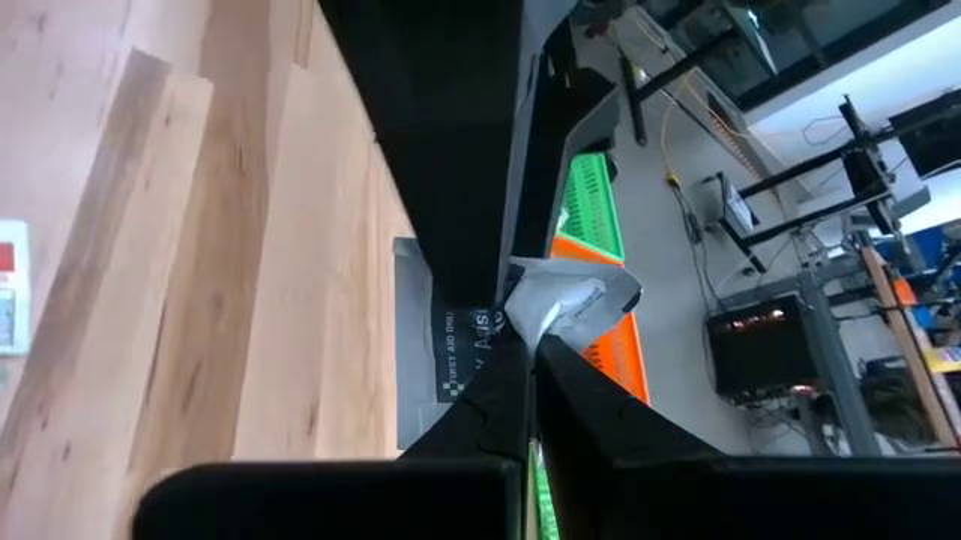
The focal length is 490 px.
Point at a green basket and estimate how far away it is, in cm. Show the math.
Location: (589, 225)
Opposite edges: (568, 215), (615, 205)
Apparent span = √((615 − 568)² + (215 − 205)²) = 48 px
True span ≈ 5.0 cm
Depth = focal length × true span / apparent span = 490 × 5.0 / 48 = 51.0 cm
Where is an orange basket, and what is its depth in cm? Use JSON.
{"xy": [611, 354], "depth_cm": 45.3}
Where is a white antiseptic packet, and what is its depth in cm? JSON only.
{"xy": [15, 248], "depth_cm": 21.3}
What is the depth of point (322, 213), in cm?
32.9
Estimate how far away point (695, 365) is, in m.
2.53
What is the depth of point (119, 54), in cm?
27.3
